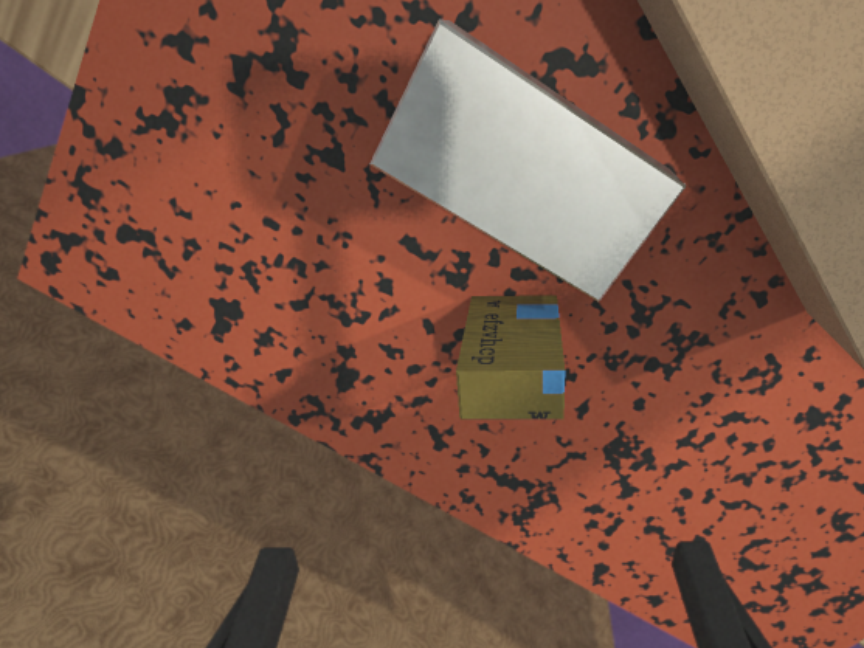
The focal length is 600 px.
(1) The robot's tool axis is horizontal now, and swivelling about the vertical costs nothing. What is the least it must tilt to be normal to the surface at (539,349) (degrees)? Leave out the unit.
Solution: 0
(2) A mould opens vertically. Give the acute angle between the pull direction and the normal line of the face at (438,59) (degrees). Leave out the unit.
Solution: 0
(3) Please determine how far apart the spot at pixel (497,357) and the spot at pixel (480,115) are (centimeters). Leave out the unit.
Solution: 6.5
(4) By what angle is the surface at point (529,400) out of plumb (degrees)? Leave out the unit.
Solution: 90
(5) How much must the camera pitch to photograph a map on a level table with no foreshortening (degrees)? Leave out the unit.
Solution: 27
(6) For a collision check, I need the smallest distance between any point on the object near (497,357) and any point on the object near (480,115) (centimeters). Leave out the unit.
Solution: 1.2
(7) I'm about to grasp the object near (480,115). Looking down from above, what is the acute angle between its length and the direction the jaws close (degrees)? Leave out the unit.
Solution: 31
